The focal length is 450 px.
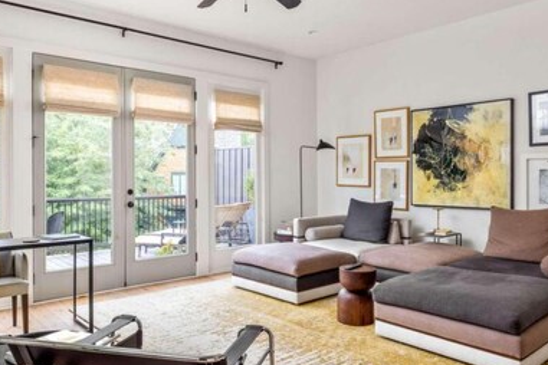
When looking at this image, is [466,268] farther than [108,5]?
No

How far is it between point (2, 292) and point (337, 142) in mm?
4455

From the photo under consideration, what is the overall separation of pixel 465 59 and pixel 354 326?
3.21 metres

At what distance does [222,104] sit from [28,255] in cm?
282

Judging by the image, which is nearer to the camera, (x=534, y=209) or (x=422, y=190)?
(x=534, y=209)

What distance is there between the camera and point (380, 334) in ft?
10.9

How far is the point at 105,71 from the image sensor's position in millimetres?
4663

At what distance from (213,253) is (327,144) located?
2.12m

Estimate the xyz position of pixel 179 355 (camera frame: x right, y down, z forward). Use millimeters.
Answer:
(-280, 511, 1330)

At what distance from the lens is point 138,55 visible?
16.1 feet

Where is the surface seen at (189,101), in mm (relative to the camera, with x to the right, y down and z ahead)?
(-994, -950, 5285)

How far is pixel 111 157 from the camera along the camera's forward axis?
15.5ft

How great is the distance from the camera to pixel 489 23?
479 centimetres

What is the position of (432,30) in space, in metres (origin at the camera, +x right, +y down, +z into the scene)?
(1.83, -1.75, 5.27)

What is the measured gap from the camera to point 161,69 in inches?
199

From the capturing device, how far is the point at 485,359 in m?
2.77

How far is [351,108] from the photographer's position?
20.3ft

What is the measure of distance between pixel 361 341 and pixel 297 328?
0.53 meters

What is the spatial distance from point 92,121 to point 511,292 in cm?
401

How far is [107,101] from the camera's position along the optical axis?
4.62 meters

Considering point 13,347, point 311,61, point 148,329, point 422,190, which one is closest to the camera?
point 13,347

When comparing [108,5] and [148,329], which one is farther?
[108,5]

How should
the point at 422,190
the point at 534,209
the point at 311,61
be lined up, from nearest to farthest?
the point at 534,209 < the point at 422,190 < the point at 311,61
